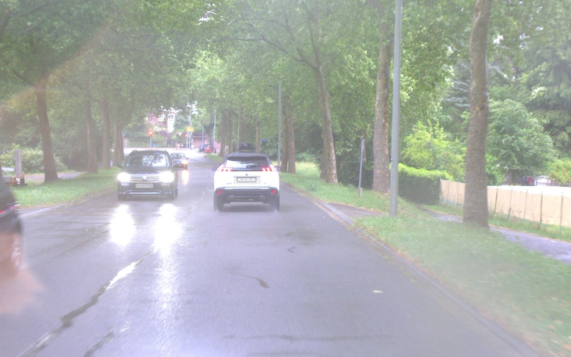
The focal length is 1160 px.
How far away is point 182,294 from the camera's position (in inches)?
495

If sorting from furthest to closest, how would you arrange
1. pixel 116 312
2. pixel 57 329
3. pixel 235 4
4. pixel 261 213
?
pixel 235 4, pixel 261 213, pixel 116 312, pixel 57 329

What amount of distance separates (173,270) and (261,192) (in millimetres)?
14378

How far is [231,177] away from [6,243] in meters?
17.4

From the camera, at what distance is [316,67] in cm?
5734

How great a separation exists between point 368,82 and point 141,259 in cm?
4140

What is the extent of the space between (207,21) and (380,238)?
37.2 m

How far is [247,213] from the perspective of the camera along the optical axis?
29.5 meters

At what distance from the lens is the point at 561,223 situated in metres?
45.6

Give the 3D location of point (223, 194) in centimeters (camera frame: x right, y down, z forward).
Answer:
(-158, 40, 2977)

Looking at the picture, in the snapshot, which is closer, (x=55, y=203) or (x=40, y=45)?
(x=55, y=203)

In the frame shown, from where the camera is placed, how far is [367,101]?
2511 inches

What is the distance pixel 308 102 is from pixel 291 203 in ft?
142

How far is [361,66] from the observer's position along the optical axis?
4890cm

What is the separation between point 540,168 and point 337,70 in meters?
22.7

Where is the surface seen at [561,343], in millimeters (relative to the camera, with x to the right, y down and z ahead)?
(2101, 1249, 8809)

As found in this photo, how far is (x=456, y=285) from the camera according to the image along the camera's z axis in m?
13.1

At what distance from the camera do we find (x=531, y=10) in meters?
36.9

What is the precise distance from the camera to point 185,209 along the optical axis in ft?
101

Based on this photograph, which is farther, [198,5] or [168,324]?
[198,5]

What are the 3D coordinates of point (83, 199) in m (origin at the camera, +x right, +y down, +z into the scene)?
(-6.26, 0.64, 35.97)

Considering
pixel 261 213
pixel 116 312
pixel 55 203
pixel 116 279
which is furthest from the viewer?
pixel 55 203

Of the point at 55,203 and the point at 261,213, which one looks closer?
the point at 261,213
